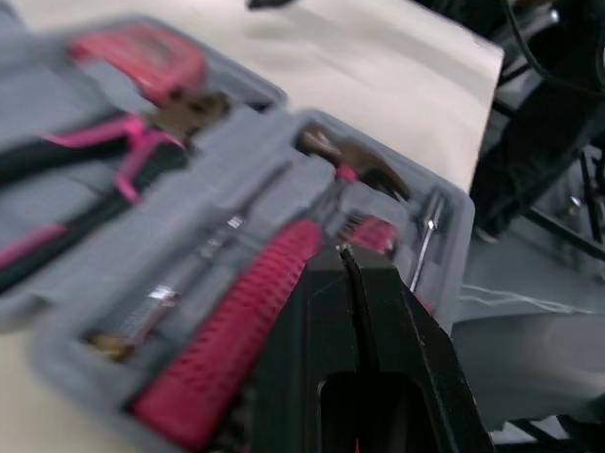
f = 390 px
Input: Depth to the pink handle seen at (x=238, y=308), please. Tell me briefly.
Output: 13.8 centimetres.
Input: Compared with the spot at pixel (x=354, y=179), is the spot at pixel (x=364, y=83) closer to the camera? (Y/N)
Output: N
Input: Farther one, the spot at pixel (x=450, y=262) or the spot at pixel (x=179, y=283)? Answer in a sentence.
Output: That would be the spot at pixel (x=450, y=262).
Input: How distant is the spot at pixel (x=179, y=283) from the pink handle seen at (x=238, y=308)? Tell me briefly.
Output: ~2.3 centimetres
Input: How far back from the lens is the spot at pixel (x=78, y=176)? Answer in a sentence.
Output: I'd say 15.6 centimetres.
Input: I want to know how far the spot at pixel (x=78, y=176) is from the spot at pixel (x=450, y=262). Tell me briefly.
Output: Looks like 18.1 centimetres.
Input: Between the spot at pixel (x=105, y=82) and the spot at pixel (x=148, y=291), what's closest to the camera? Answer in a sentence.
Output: The closer one is the spot at pixel (x=148, y=291).
